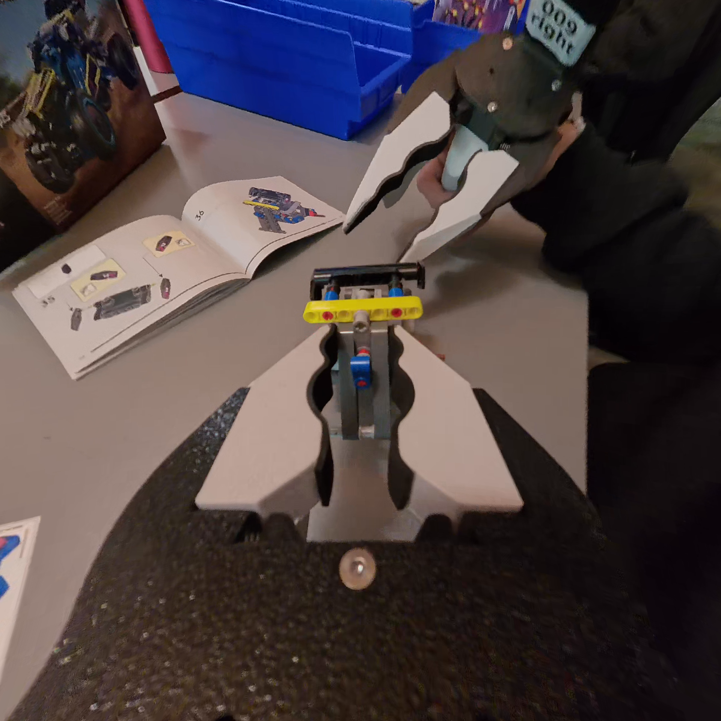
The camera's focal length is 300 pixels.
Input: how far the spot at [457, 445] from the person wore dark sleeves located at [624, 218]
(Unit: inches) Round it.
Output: roughly 12 in
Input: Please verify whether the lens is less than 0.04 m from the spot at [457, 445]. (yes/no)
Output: no
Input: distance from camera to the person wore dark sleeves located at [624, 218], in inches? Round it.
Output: roughly 10 in
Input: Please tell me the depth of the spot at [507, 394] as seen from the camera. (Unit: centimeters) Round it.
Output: roughly 22 cm
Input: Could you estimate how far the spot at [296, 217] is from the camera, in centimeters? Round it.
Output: roughly 29 cm
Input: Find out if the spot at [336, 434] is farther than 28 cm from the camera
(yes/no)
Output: no
